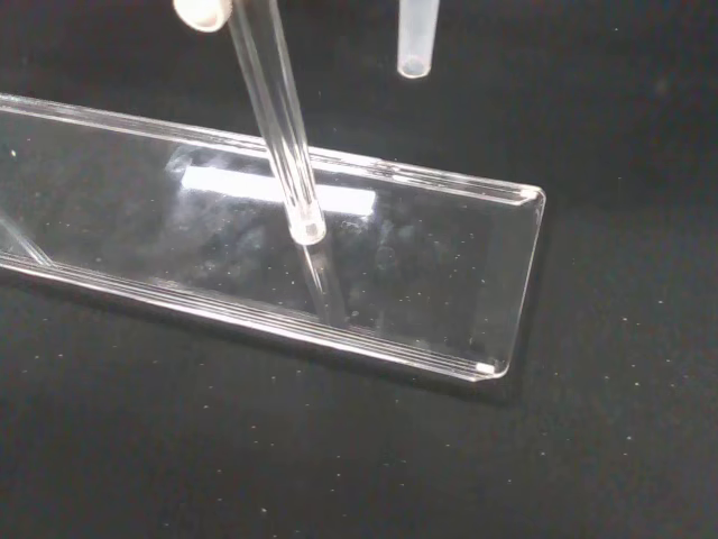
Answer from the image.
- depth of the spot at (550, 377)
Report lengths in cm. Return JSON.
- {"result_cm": 26.7}
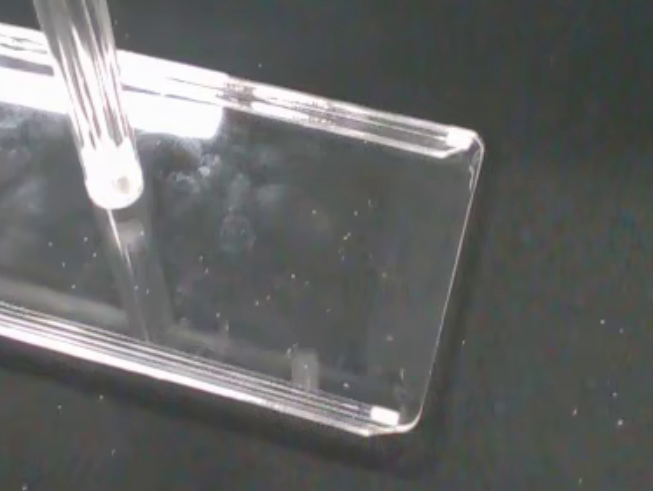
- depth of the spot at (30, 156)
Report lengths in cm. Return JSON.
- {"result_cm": 30.7}
